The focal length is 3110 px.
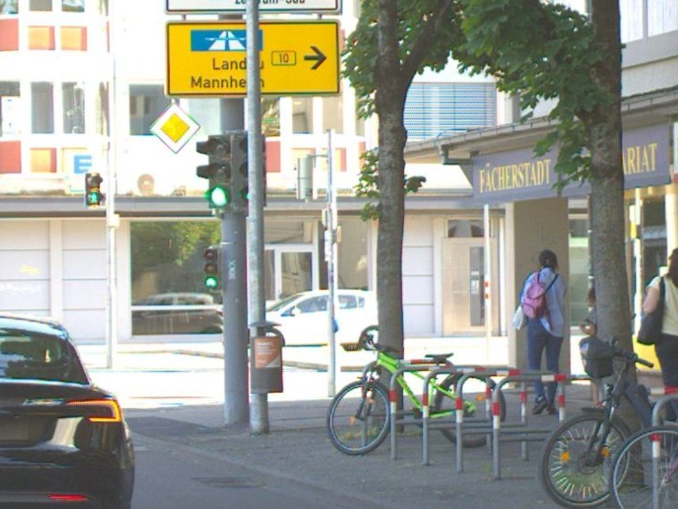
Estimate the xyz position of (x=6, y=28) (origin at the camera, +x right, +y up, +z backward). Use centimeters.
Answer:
(-826, 558, -7727)

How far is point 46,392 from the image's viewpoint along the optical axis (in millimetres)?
17412

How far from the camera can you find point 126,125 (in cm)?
7863

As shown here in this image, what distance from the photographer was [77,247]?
3065 inches

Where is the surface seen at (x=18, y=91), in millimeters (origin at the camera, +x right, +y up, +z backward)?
(-7977, 4038, -77410)

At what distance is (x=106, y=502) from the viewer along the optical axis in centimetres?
1747

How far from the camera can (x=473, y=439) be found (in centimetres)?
2883

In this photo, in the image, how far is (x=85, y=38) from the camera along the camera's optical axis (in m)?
77.5

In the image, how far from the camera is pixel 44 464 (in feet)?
57.0

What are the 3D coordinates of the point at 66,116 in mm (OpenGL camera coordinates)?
(-6842, 3430, -78098)

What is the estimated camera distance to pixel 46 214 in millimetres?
77581

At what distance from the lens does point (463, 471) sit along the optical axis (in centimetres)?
2486
